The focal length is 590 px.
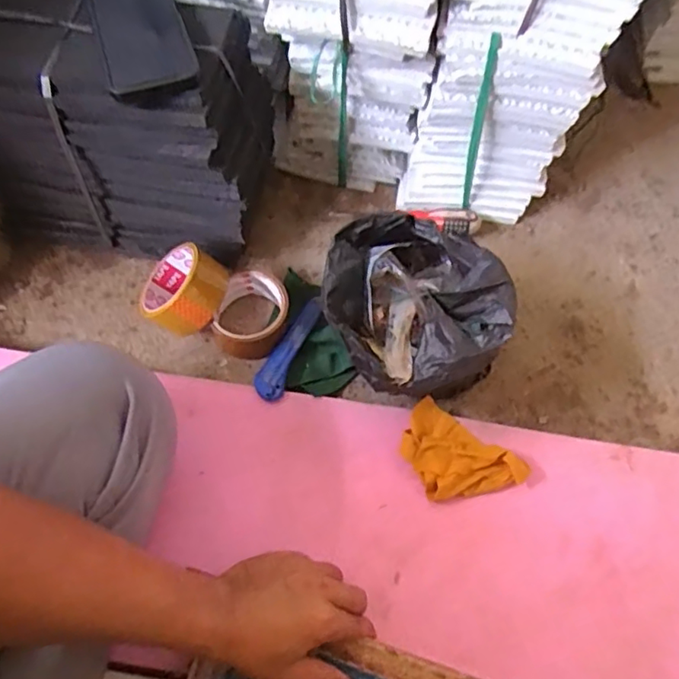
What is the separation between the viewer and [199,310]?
0.604 meters

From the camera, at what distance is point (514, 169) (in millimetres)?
685

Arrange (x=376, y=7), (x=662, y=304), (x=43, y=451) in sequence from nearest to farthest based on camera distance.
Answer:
(x=43, y=451) < (x=376, y=7) < (x=662, y=304)

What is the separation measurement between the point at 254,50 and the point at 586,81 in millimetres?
360

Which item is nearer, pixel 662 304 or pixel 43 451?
pixel 43 451

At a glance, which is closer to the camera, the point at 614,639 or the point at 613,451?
the point at 614,639

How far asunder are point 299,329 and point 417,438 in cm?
17.6

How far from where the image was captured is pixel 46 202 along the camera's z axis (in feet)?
2.086

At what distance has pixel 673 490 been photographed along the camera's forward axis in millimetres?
587

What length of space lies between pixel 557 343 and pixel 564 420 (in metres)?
0.092

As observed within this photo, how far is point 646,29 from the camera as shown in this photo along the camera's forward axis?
0.772 m

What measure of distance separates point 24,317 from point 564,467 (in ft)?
1.954

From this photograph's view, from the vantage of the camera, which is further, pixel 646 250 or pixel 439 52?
pixel 646 250

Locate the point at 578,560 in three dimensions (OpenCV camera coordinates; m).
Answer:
(0.229, 0.212, 0.563)

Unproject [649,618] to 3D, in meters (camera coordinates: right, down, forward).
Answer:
(0.287, 0.258, 0.545)

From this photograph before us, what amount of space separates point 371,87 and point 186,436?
0.407 metres

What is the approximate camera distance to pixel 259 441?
598 mm

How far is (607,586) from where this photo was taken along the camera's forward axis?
0.555 metres

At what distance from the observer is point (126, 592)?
0.385 m

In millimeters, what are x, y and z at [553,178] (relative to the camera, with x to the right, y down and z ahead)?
(270, -204, 745)

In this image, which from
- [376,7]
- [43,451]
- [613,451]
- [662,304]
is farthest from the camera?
[662,304]

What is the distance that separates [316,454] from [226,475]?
92 millimetres

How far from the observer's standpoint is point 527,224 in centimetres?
73.3
